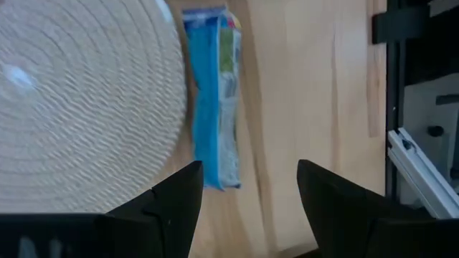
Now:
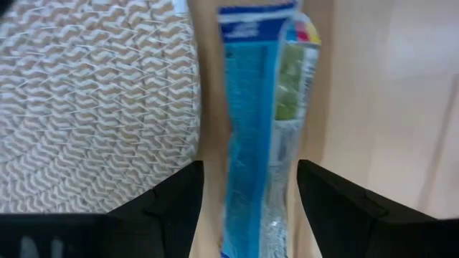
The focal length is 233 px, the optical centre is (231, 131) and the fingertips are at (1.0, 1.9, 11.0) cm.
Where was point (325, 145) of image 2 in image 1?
[260, 89]
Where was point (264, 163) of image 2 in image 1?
[216, 101]
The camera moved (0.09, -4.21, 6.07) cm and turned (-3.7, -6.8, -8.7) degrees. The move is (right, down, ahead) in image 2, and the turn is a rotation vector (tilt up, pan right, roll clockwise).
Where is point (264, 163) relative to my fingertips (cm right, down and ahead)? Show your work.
Same point in image 1: (216, 101)
Lens distortion: small
With the camera's turn undone = (216, 101) rotated by (3.7, 6.8, 8.7) degrees = (249, 86)
Disparity in y = 86 − 163 = -77 px
Pixels from centre = 86 − 131 = -45 px
Depth = (focal length × move down − pixels from centre × move ahead) ÷ disparity = (233 × (-4.21) − (-45) × 6.07) ÷ (-77) = (-980.93 − (-273.15)) ÷ (-77) = -707.78 ÷ (-77) = 9.2 cm
Right of the camera = (x − centre x) × depth ÷ focal length = (264 − 231) × 9.2 ÷ 233 = 1.3 cm
Down from the camera = (y − centre y) × depth ÷ focal length = (163 − 131) × 9.2 ÷ 233 = 1.3 cm
Offset = (right, down, depth) − fingertips = (1.3, 1.3, 9.2) − (1.0, 1.9, 11.0) = (0.3, -0.6, -1.8) cm
If I closed now, would that point be between the fingertips? maybe
